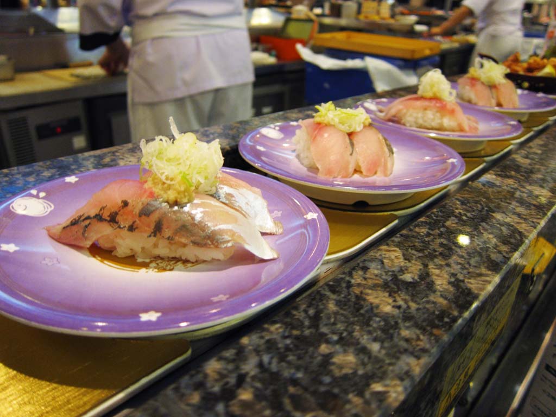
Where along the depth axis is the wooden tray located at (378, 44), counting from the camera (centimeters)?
251.3

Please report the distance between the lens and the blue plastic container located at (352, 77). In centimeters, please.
246.5

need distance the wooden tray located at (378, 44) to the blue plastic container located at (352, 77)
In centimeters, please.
18.4

